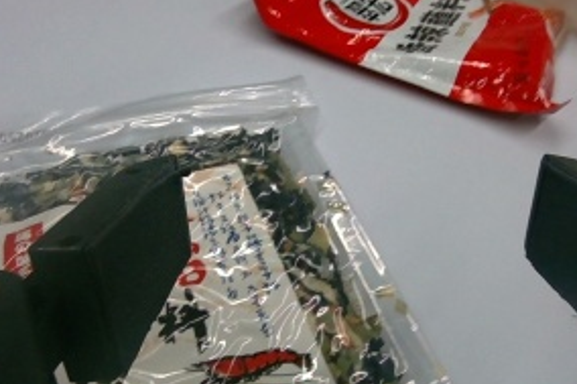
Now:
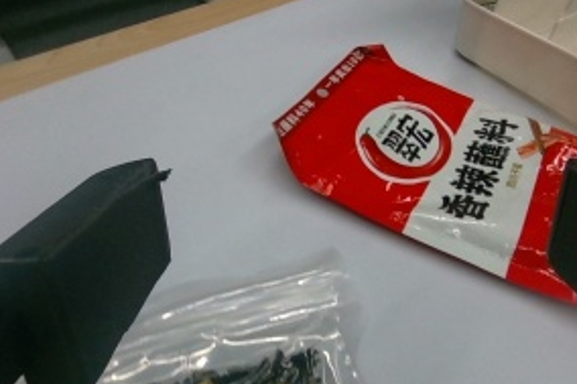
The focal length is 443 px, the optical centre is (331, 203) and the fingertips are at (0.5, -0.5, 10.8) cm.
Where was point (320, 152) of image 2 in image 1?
[287, 7]
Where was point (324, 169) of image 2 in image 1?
[290, 19]
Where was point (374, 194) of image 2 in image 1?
[336, 39]
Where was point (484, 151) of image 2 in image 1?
[438, 16]
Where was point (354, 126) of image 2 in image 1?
out of view
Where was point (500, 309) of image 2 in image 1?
[445, 120]
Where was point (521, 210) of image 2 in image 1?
[465, 48]
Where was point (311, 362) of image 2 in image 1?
[272, 137]
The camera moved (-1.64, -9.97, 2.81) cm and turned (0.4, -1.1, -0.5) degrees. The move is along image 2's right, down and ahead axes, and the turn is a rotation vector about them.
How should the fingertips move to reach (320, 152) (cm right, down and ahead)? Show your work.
Match in image 1: (287, 7)
Lens distortion: small
With the camera's turn undone = (287, 7) rotated by (-0.4, 1.1, 0.5) degrees = (297, 11)
Parallax in y = 11 - 152 = -141 px
Pixels from centre = 11 - 203 = -192 px
Depth = (focal length * move down - pixels from centre * move ahead) / parallax = (443 * (-9.97) - (-192) * 2.81) / (-141) = (-4416.71 - (-539.52)) / (-141) = -3877.19 / (-141) = 27.5 cm
Right of the camera = (x - centre x) * depth / focal length = (320 - 331) * 27.5 / 443 = -0.7 cm
Down from the camera = (y - centre y) * depth / focal length = (152 - 203) * 27.5 / 443 = -3.2 cm
From the fingertips = (right, down, depth) - fingertips = (-0.7, -3.2, 27.5) - (0.5, -0.5, 10.8) = (-1.2, -2.7, 16.7) cm
Would closing now pinch that exact spot? no
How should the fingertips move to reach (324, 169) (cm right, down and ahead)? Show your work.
Match in image 1: (290, 19)
Lens distortion: small
With the camera's turn undone = (290, 19) rotated by (-0.4, 1.1, 0.5) degrees = (300, 23)
Parallax in y = 23 - 169 = -146 px
Pixels from centre = 23 - 203 = -180 px
Depth = (focal length * move down - pixels from centre * move ahead) / parallax = (443 * (-9.97) - (-180) * 2.81) / (-146) = (-4416.71 - (-505.8)) / (-146) = -3910.91 / (-146) = 26.8 cm
Right of the camera = (x - centre x) * depth / focal length = (324 - 331) * 26.8 / 443 = -0.4 cm
Down from the camera = (y - centre y) * depth / focal length = (169 - 203) * 26.8 / 443 = -2.1 cm
From the fingertips = (right, down, depth) - fingertips = (-0.4, -2.1, 26.8) - (0.5, -0.5, 10.8) = (-0.9, -1.6, 16.0) cm
Would closing now pinch that exact spot? no
